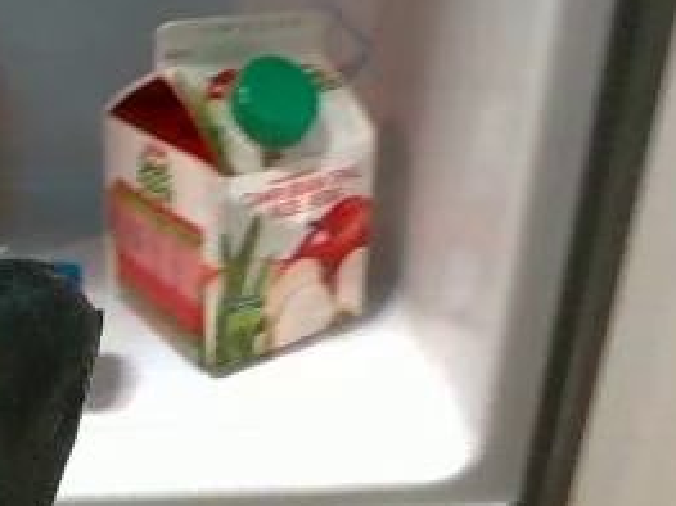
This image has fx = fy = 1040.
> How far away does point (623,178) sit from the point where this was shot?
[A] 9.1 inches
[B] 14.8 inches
[A]
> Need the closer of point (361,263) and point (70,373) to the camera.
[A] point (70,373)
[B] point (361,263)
[A]
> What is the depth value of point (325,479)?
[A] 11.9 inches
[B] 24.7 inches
[A]
